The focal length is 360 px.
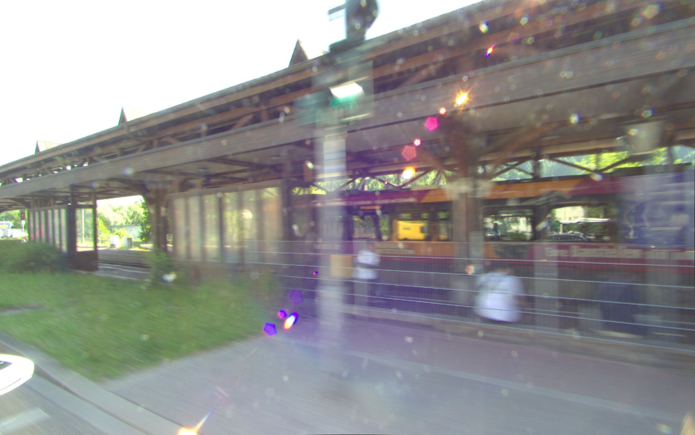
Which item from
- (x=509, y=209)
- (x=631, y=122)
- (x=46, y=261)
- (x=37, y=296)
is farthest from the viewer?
(x=509, y=209)

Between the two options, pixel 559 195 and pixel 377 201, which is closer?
pixel 559 195

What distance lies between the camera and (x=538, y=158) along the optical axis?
57.6ft

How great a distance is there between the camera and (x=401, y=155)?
791 centimetres

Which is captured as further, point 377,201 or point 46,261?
point 377,201

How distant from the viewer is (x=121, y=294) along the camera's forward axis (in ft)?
23.3

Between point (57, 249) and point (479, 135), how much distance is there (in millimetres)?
12587

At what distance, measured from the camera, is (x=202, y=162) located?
8.26 metres

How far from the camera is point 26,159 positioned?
16.3 meters

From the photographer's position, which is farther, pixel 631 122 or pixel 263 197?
pixel 263 197

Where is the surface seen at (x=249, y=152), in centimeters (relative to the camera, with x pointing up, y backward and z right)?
(136, -706, -196)

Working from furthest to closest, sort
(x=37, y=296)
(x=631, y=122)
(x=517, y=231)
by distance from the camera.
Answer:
1. (x=517, y=231)
2. (x=37, y=296)
3. (x=631, y=122)

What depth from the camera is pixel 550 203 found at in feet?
40.4

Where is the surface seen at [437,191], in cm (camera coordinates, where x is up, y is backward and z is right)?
(126, -1449, 366)

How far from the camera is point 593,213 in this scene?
38.1 ft

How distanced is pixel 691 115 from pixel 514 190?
776 cm

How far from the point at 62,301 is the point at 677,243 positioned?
8905 millimetres

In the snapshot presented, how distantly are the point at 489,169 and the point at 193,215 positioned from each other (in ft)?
22.2

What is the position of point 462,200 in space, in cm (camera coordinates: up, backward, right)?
(40, -631, 204)

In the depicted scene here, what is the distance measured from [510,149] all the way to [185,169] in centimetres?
754

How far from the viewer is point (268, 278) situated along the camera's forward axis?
20.0 ft

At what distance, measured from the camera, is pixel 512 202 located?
12956 mm

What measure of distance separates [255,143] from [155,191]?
673 centimetres
